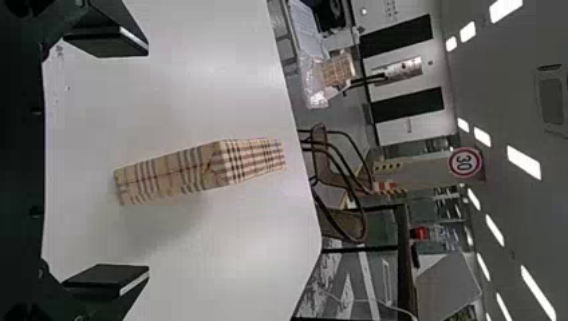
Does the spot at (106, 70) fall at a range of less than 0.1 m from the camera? No
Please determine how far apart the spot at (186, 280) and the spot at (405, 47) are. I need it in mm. About 9006 mm
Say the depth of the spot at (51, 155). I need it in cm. About 18.9 cm
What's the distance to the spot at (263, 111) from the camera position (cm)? About 50.8 cm
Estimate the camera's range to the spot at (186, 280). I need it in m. About 0.281 m
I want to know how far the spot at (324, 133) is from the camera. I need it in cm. About 229.6 cm
